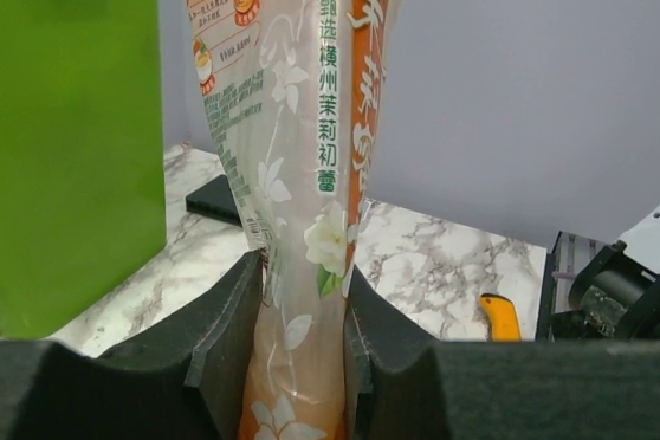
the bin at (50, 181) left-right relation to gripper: left
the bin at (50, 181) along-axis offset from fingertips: 21.1 centimetres
